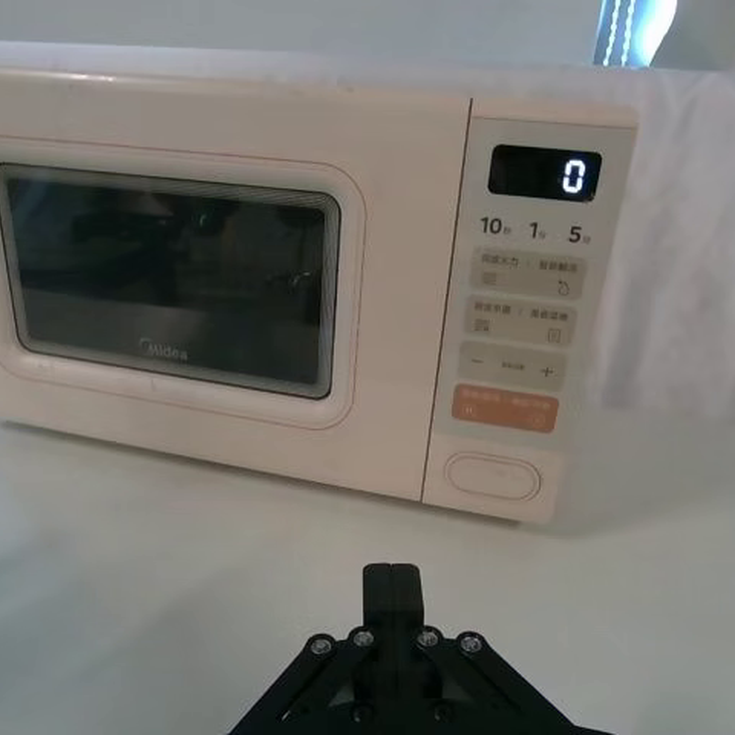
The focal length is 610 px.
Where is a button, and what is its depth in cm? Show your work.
Pixel: (472, 473)
Edge pixels: (444, 470), (540, 483)
Size in pixels = sqrt((540 - 444)^2 + (483 - 470)^2) = 97 px
Actual size: about 5.7 cm
Distance = focal length * actual size / size in pixels = 610 * 5.7 / 97 = 35.8 cm
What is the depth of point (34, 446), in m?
0.43
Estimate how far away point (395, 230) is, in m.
0.32
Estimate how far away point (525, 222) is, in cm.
30.5
